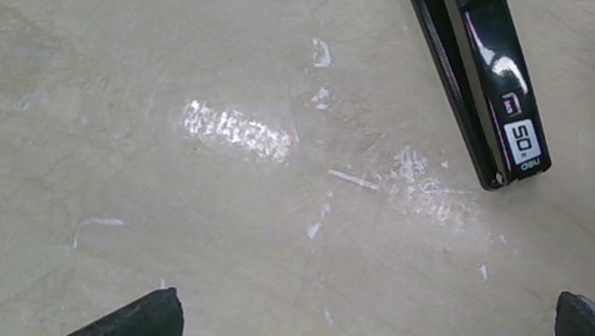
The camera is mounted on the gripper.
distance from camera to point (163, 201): 0.323 m
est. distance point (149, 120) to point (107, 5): 0.059 m
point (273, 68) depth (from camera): 0.325 m
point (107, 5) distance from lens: 0.330 m
